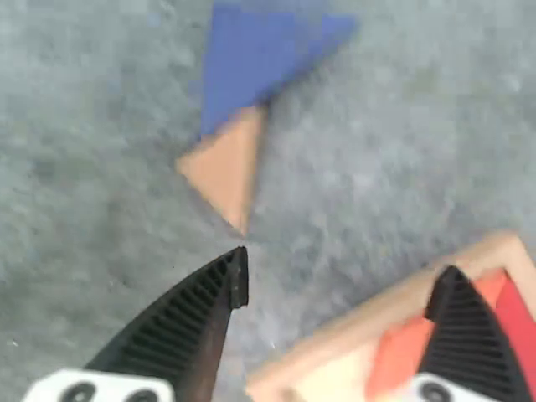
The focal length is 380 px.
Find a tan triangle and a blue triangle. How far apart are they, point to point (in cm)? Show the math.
Tan triangle: pixel (219, 167), depth: about 13.4 cm
Blue triangle: pixel (257, 50), depth: about 12.2 cm
Difference across the image: about 3.9 cm
Depth difference = 13.4 - 12.2 = 1.2 cm
Total distance = sqrt(difference across the image^2 + depth difference^2) = sqrt(3.9^2 + 1.2^2) = 4.1 cm
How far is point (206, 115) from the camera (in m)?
0.132
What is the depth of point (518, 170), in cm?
14.6
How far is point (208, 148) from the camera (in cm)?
13.3
